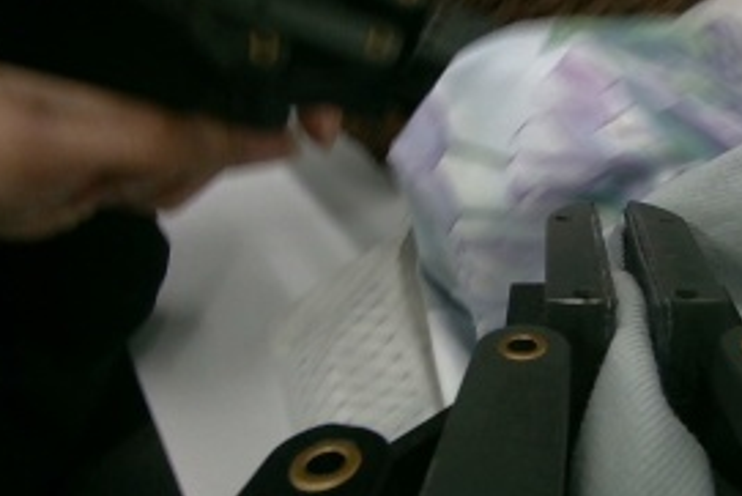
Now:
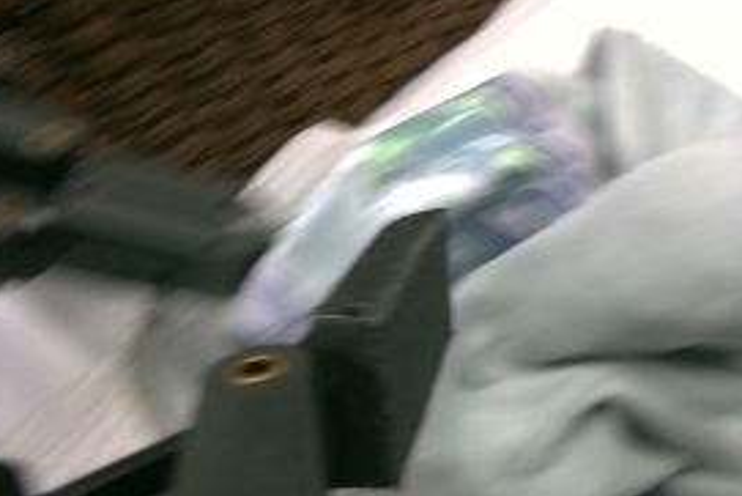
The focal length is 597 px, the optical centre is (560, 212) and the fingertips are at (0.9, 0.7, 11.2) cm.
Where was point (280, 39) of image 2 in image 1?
out of view
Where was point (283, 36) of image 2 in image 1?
out of view
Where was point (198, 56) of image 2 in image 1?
out of view
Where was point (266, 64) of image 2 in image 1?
[537, 2]
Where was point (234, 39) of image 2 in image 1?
out of view
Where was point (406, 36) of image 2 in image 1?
out of view
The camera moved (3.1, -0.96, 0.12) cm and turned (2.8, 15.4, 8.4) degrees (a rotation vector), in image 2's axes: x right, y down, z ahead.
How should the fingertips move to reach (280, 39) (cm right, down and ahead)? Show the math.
In image 1: out of view, so can't triangulate
Depth by eye ~ 24.1 cm
Right of the camera = (x - centre x) * depth / focal length = (280 - 560) * 24.1 / 597 = -11.3 cm
Down from the camera = (y - centre y) * depth / focal length = (39 - 212) * 24.1 / 597 = -7.0 cm
From the fingertips = (right, down, depth) - fingertips = (-11.3, -7.0, 24.1) - (0.9, 0.7, 11.2) = (-12.2, -7.7, 12.9) cm
Would closing now pinch that exact spot? no
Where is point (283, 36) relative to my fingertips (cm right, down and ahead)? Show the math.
In image 1: out of view, so can't triangulate
Depth by eye ~ 24.1 cm
Right of the camera ~ -11.3 cm
Down from the camera ~ -7.2 cm
From the fingertips = (right, down, depth) - fingertips = (-11.3, -7.2, 24.1) - (0.9, 0.7, 11.2) = (-12.2, -7.9, 12.9) cm
Would closing now pinch that exact spot? no
